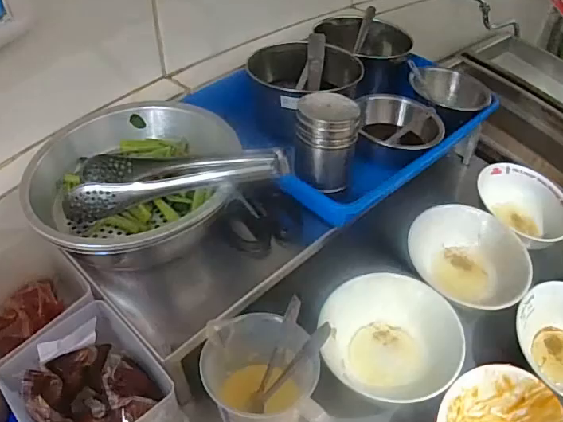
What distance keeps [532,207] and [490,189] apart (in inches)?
2.83

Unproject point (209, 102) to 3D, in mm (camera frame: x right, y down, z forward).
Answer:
(-90, -146, 635)

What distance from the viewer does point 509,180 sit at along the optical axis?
2.280 feet

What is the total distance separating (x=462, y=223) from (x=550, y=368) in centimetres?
21.5

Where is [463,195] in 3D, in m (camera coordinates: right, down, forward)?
(0.323, -0.038, 0.838)

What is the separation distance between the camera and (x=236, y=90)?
64.8cm

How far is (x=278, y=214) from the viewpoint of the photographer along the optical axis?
0.522m

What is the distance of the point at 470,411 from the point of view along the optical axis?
1.503 ft

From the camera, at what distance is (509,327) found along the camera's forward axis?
1.811 feet

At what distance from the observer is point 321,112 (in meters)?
0.483

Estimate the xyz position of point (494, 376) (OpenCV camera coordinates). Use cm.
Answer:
(22.6, 15.8, 45.6)

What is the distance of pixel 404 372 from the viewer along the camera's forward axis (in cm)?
49.4

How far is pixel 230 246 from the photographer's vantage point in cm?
51.9

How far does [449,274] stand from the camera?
59.9 cm
